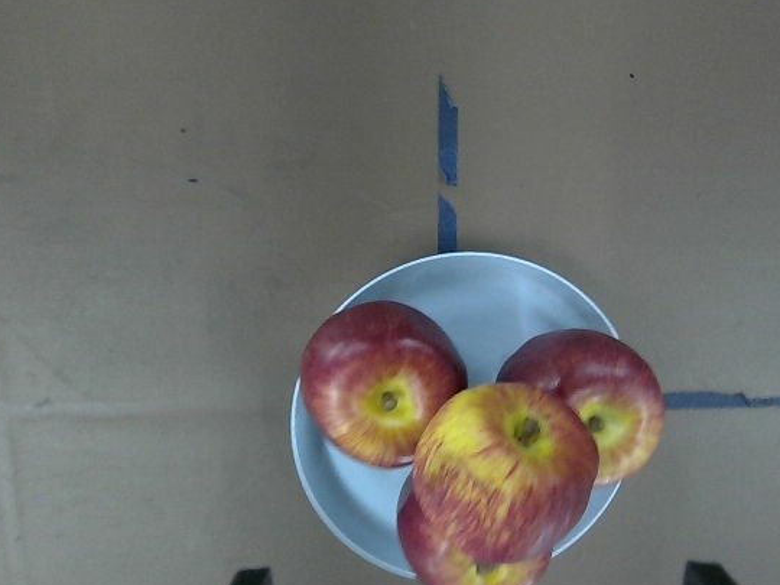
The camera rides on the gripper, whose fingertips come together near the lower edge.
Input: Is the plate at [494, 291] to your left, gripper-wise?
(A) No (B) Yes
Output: (A) No
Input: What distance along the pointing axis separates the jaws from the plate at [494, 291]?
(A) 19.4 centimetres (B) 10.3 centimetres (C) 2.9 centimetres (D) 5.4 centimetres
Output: (A) 19.4 centimetres
